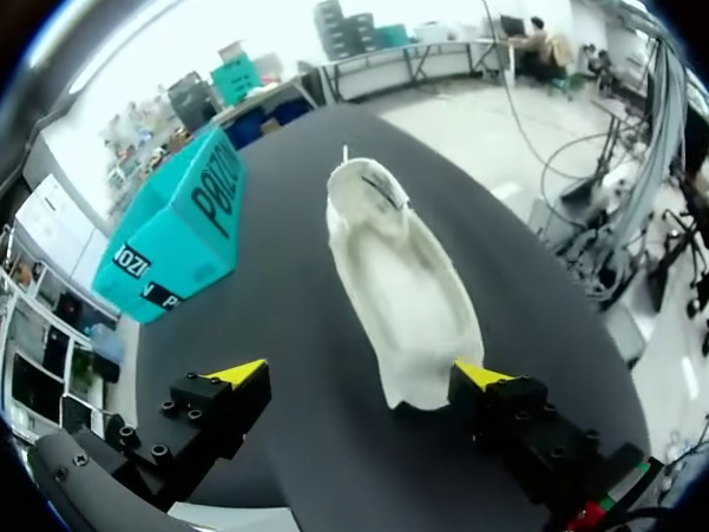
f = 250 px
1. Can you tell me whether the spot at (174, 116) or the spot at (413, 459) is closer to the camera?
the spot at (413, 459)
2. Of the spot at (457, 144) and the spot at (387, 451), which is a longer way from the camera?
the spot at (457, 144)
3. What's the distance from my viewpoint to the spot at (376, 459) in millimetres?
176 mm
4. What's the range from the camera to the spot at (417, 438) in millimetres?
179 mm
